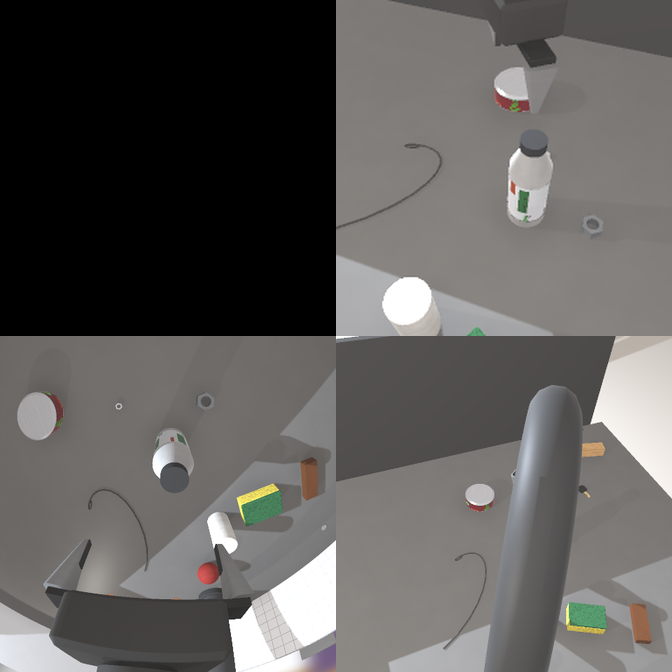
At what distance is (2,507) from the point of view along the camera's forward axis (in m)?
0.393

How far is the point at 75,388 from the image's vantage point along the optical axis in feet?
0.863

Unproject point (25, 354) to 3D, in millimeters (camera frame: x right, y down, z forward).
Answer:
(-245, -267, 213)

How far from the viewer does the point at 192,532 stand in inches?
17.01

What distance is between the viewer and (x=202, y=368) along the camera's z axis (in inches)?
10.02

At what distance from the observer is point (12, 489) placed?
365mm

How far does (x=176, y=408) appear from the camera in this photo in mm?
291

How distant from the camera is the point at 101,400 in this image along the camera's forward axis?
27.9cm

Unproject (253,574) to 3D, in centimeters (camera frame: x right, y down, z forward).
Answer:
(25.7, 20.7, 52.9)

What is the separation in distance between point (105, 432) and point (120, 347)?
146mm

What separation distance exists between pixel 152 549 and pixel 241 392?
377 mm

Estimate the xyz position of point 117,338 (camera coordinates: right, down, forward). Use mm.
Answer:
(-73, -254, 223)

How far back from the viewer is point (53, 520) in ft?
1.358

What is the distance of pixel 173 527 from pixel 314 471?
0.328m

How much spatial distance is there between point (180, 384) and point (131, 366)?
0.082 metres

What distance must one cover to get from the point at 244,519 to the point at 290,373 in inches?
11.44

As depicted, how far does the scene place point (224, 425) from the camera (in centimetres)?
30.6
